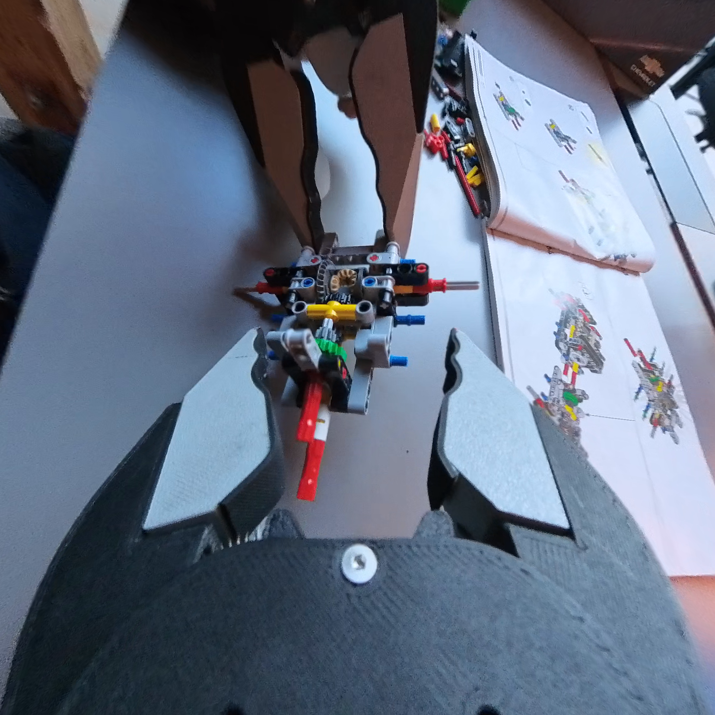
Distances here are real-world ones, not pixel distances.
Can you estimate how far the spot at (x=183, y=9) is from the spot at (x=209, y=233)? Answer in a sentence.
Between the spot at (x=209, y=233) and the spot at (x=183, y=9), the distance is 20.6 centimeters.

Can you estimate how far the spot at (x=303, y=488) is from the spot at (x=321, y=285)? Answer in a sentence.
Between the spot at (x=321, y=285) and the spot at (x=303, y=488), the distance is 9.6 centimeters.

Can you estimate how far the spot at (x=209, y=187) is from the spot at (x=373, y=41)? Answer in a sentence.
Between the spot at (x=373, y=41) and the spot at (x=209, y=187), the distance is 12.7 centimeters.

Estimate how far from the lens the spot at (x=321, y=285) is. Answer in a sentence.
The camera sees the spot at (x=321, y=285) at a depth of 15.5 centimeters.

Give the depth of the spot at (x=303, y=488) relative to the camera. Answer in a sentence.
Along the camera's viewing axis, the spot at (x=303, y=488) is 12.2 centimeters out.

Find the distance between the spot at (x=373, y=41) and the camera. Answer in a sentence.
The depth of the spot at (x=373, y=41) is 12.6 centimeters.

